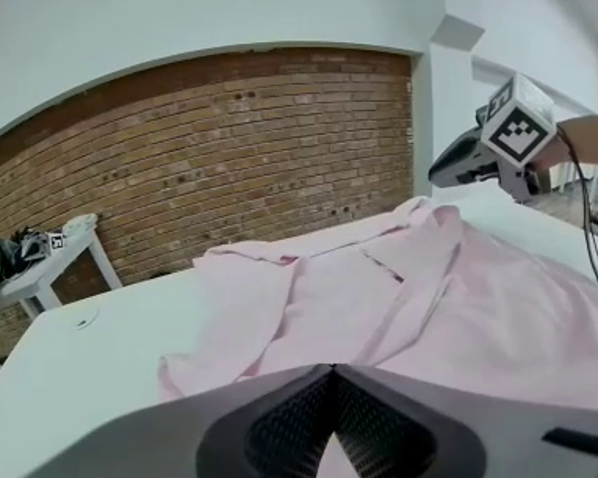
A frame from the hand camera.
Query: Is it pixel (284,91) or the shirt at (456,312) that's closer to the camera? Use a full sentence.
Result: Looking at pixel (284,91) and the shirt at (456,312), the camera sits closer to the shirt at (456,312).
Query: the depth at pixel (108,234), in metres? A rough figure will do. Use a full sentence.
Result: The camera sees pixel (108,234) at a depth of 1.16m.
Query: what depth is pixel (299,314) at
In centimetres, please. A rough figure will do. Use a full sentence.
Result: The estimated depth of pixel (299,314) from the camera is 27cm.
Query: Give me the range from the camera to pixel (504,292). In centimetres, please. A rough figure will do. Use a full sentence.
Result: The depth of pixel (504,292) is 21cm.
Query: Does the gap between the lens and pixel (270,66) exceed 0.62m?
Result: Yes.
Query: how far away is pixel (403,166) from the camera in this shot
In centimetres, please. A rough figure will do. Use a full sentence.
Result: The camera is separated from pixel (403,166) by 155cm.
